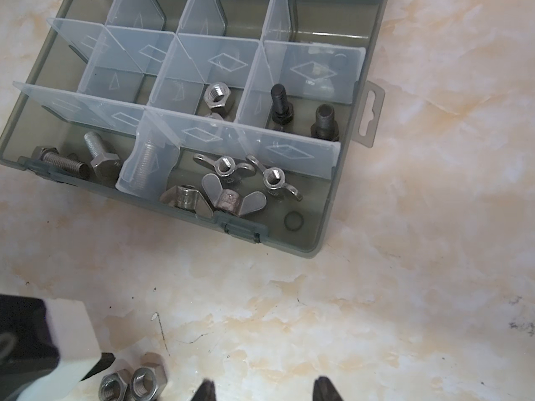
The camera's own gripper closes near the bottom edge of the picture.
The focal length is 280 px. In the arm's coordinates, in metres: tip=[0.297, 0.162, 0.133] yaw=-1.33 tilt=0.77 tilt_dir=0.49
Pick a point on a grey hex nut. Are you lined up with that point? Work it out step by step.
Grey hex nut: pixel (147, 382)
Spot straight below the gripper: (300, 353)
Gap right in the image: about -0.123 m
Gap up in the image: about -0.022 m
Image right, in the arm's axes = (cos(yaw), sin(yaw)) = (cos(-1.33), sin(-1.33)) = (0.238, -0.971)
Image up, in the arm's axes = (-sin(yaw), cos(yaw)) = (0.971, 0.238)
Move = gap right * image right + gap up * image up = -0.123 * (0.238, -0.971) + (-0.022) * (0.971, 0.238) = (-0.051, 0.114) m
Target = tip + move = (0.297, 0.162) + (-0.051, 0.114) = (0.246, 0.276) m
Length of the move = sqrt((-0.051)^2 + 0.114^2) = 0.125 m
Lined up (within 0.02 m)? 0.125 >= 0.02, so no
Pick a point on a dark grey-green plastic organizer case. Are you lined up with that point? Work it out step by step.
Dark grey-green plastic organizer case: pixel (136, 51)
Spot straight below the gripper: (300, 353)
Gap right in the image: about -0.135 m
Gap up in the image: about 0.243 m
Image right, in the arm's axes = (cos(yaw), sin(yaw)) = (cos(-1.33), sin(-1.33)) = (0.238, -0.971)
Image up, in the arm's axes = (-sin(yaw), cos(yaw)) = (0.971, 0.238)
Move = gap right * image right + gap up * image up = -0.135 * (0.238, -0.971) + 0.243 * (0.971, 0.238) = (0.204, 0.189) m
Target = tip + move = (0.297, 0.162) + (0.204, 0.189) = (0.501, 0.351) m
Length of the move = sqrt(0.204^2 + 0.189^2) = 0.278 m
Lined up (within 0.02 m)? 0.278 >= 0.02, so no
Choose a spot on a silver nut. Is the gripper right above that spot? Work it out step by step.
Silver nut: pixel (217, 96)
Spot straight below the gripper: (300, 353)
Gap right in the image: about -0.067 m
Gap up in the image: about 0.209 m
Image right, in the arm's axes = (cos(yaw), sin(yaw)) = (cos(-1.33), sin(-1.33)) = (0.238, -0.971)
Image up, in the arm's axes = (-sin(yaw), cos(yaw)) = (0.971, 0.238)
Move = gap right * image right + gap up * image up = -0.067 * (0.238, -0.971) + 0.209 * (0.971, 0.238) = (0.187, 0.115) m
Target = tip + move = (0.297, 0.162) + (0.187, 0.115) = (0.484, 0.277) m
Length of the move = sqrt(0.187^2 + 0.115^2) = 0.220 m
Lined up (within 0.02 m)? 0.220 >= 0.02, so no
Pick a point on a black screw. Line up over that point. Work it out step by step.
Black screw: pixel (282, 107)
Spot straight below the gripper: (300, 353)
Gap right in the image: about -0.005 m
Gap up in the image: about 0.176 m
Image right, in the arm's axes = (cos(yaw), sin(yaw)) = (cos(-1.33), sin(-1.33)) = (0.238, -0.971)
Image up, in the arm's axes = (-sin(yaw), cos(yaw)) = (0.971, 0.238)
Move = gap right * image right + gap up * image up = -0.005 * (0.238, -0.971) + 0.176 * (0.971, 0.238) = (0.170, 0.047) m
Target = tip + move = (0.297, 0.162) + (0.170, 0.047) = (0.467, 0.209) m
Length of the move = sqrt(0.170^2 + 0.047^2) = 0.176 m
Lined up before the move (within 0.02 m)? 0.176 >= 0.02, so no
